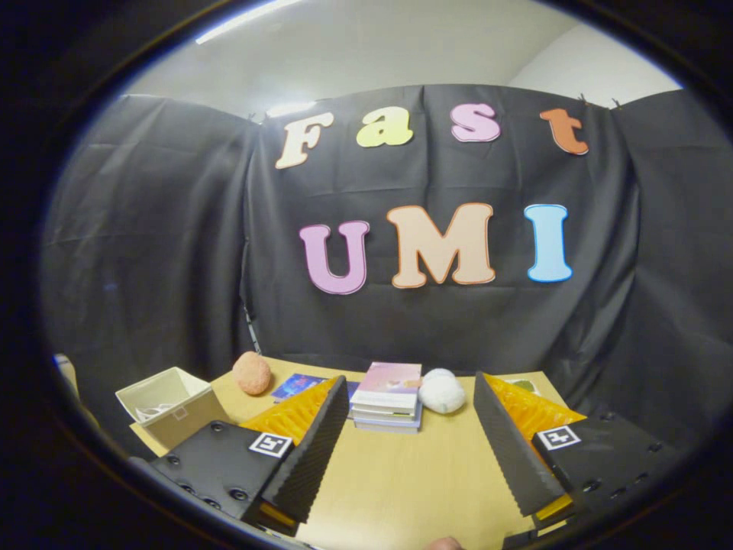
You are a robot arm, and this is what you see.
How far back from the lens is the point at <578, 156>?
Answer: Around 63.3cm
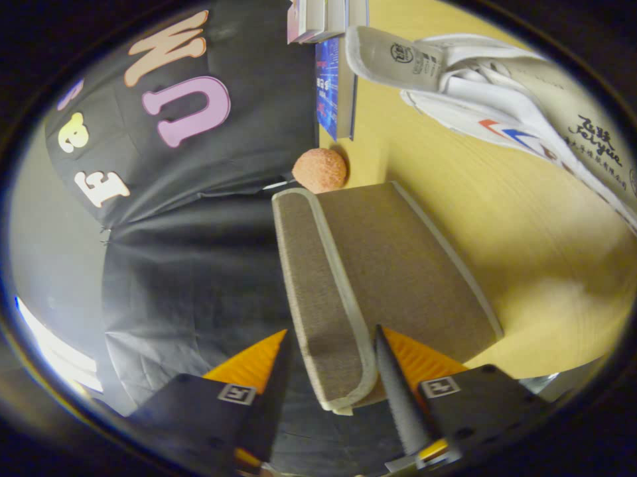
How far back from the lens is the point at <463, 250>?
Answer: Around 21.3cm
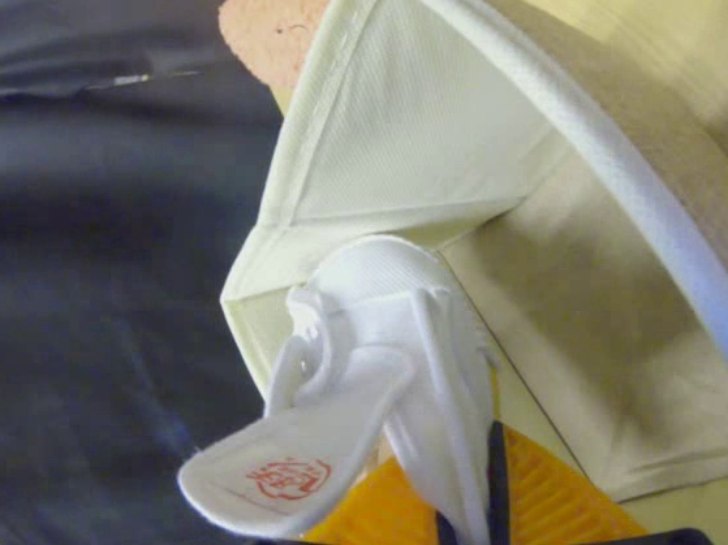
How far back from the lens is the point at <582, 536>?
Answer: Around 6.7cm
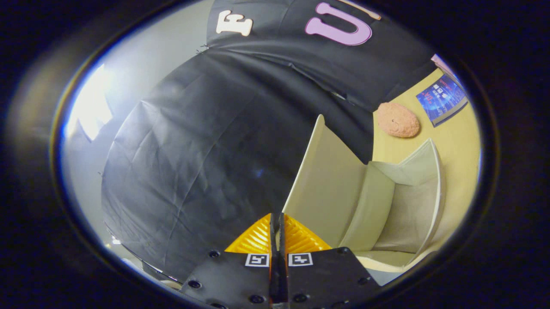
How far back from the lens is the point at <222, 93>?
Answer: Around 59.3cm
